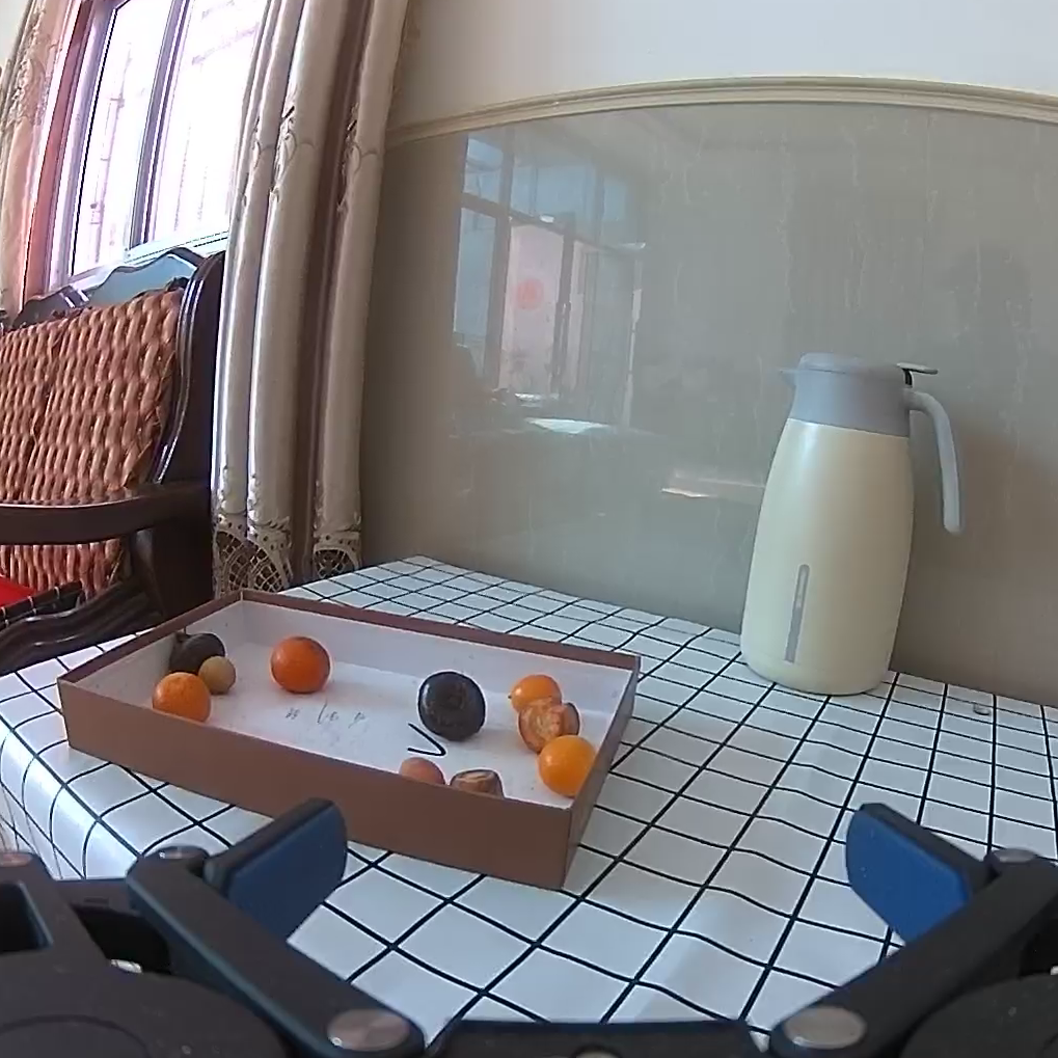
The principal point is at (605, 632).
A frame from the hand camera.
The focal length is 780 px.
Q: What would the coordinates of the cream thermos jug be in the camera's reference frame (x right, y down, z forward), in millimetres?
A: (182, -72, 583)
